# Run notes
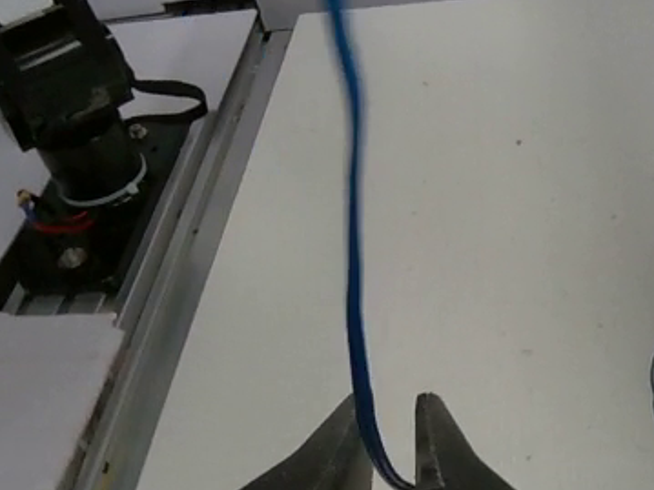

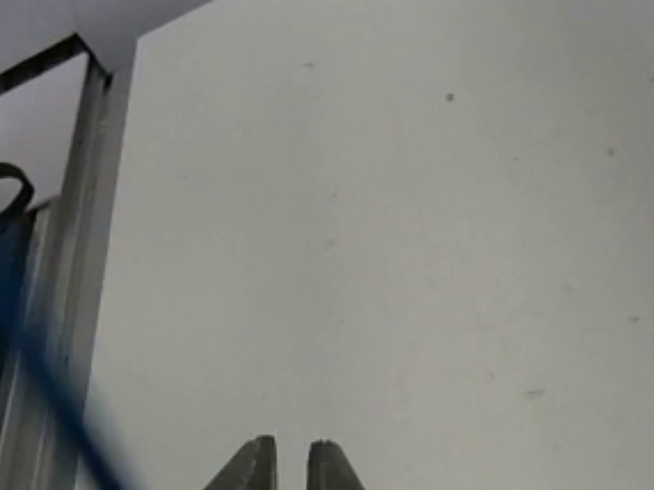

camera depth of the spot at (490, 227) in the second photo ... 39.0 cm
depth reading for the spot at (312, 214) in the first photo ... 51.0 cm
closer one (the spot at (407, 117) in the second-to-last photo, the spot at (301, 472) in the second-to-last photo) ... the spot at (301, 472) in the second-to-last photo
